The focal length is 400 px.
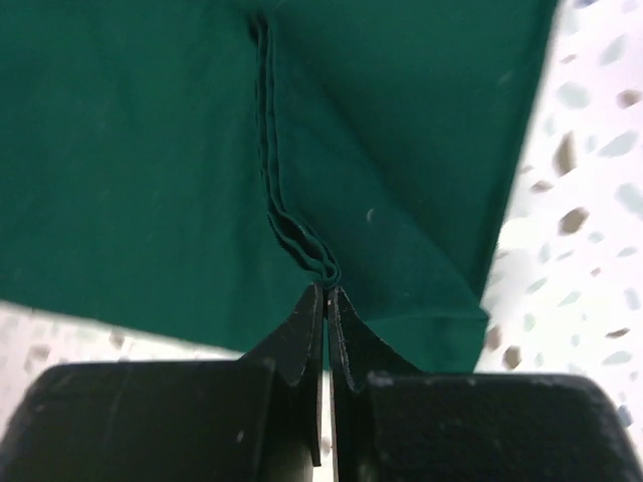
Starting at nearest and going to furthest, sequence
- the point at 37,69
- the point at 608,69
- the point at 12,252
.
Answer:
the point at 608,69
the point at 37,69
the point at 12,252

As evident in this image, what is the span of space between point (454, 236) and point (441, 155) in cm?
5.7

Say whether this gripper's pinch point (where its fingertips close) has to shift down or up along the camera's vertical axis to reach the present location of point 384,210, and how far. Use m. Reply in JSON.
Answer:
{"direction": "up", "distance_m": 0.042}

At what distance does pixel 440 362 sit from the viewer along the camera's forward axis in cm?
29.9

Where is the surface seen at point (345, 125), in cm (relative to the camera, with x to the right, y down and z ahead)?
(1.0, -8.0, 25.9)

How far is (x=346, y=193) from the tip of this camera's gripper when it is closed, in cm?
11.2

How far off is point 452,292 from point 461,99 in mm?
125

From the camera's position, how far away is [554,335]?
0.29 m

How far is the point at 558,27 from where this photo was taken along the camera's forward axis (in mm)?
227

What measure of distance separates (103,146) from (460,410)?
12.62 inches

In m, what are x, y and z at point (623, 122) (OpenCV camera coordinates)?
(0.181, -0.077, 0.240)

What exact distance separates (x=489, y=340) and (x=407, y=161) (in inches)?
5.98

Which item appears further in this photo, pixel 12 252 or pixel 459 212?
pixel 12 252

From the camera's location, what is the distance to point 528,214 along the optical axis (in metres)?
0.27

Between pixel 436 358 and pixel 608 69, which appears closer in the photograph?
pixel 608 69

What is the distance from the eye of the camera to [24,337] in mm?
349

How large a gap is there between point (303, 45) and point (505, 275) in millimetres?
208

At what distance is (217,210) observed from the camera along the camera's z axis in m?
0.29

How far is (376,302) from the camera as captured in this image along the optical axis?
0.824 feet

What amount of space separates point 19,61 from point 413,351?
34.8 cm

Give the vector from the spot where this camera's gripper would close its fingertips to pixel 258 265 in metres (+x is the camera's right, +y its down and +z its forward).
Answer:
(-0.052, -0.004, 0.149)

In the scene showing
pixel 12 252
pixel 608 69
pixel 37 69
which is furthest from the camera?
pixel 12 252

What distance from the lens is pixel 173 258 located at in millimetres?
302

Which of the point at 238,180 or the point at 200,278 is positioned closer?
the point at 238,180

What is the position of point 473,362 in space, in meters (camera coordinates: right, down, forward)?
(0.108, 0.086, 0.295)

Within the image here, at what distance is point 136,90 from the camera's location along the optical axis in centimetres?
26.9

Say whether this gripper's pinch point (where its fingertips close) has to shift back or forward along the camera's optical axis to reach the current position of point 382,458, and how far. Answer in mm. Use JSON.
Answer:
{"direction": "back", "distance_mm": 117}
